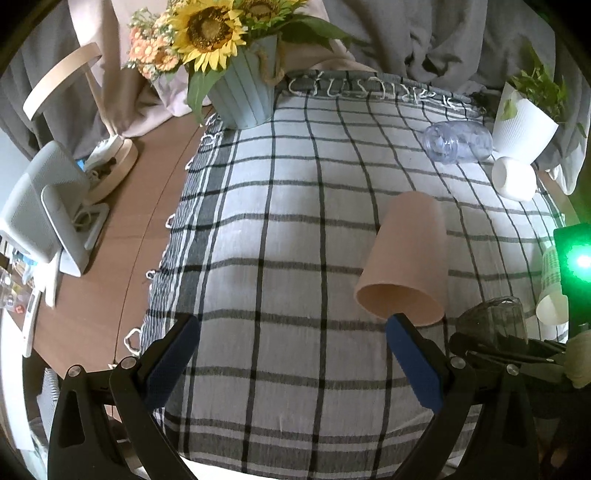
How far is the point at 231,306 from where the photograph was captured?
206mm

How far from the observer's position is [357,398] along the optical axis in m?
0.16

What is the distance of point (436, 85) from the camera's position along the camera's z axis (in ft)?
1.08

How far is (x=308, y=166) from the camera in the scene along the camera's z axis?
283 millimetres

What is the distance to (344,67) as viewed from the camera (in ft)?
1.19

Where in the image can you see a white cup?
[513,177]

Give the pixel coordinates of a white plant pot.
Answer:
[524, 125]

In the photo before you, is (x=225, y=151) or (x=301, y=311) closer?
(x=301, y=311)

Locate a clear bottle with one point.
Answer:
(458, 142)

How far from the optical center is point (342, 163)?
283mm

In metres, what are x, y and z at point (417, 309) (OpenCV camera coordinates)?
(0.105, 0.050, 0.167)

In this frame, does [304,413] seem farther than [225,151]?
No

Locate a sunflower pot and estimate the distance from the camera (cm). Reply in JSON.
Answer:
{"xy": [240, 92], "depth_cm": 27.6}

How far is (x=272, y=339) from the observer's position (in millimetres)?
189

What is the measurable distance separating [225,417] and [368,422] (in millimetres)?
126

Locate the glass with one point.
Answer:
(491,325)

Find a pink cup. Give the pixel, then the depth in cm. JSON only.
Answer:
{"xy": [406, 258], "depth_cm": 14.3}

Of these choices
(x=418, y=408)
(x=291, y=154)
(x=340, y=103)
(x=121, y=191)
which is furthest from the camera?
(x=340, y=103)

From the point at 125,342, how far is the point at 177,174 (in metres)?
0.26

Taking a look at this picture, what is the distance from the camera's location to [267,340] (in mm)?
189

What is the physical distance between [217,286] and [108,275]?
0.19 metres

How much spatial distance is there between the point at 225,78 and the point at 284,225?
0.24 meters

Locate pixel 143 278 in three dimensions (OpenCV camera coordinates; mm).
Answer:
(-183, 34, 235)
